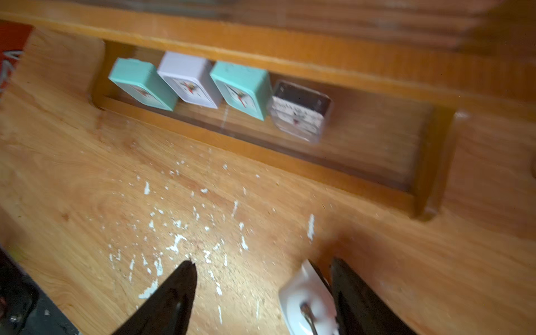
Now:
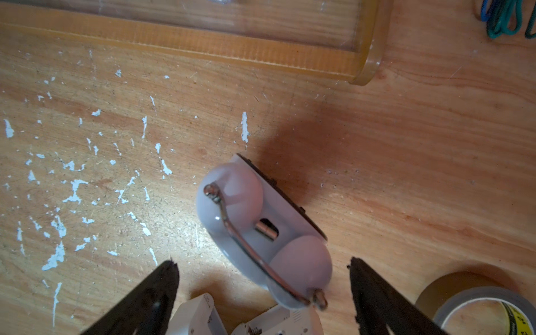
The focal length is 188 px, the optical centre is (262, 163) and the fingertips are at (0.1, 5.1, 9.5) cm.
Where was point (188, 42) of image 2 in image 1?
[281, 163]
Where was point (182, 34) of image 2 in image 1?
[277, 157]
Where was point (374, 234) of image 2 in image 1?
out of view
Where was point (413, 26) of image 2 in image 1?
[471, 176]
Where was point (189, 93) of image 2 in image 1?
[272, 191]
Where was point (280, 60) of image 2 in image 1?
[349, 189]
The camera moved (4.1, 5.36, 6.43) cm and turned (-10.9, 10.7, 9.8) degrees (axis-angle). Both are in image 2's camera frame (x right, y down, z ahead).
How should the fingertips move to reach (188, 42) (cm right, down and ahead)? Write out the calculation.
Same point in image 1: (281, 163)
Lens distortion: small, but non-square pixels can throw off triangulation
Depth ~ 16.4 cm
Right of the camera ~ -6.5 cm
Down from the camera ~ -9.8 cm
Offset = (right, down, depth) - fingertips = (-6.5, -9.8, 16.4) - (0.1, 5.1, 9.5) = (-6.6, -14.9, 6.9) cm
Between the fingers? no
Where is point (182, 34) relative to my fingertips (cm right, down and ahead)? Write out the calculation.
Same point in image 1: (277, 157)
Lens distortion: small, but non-square pixels can throw off triangulation
Depth ~ 16.5 cm
Right of the camera ~ -7.0 cm
Down from the camera ~ -10.5 cm
Offset = (right, down, depth) - fingertips = (-7.0, -10.5, 16.5) - (0.1, 5.1, 9.5) = (-7.1, -15.6, 7.0) cm
Between the fingers? no
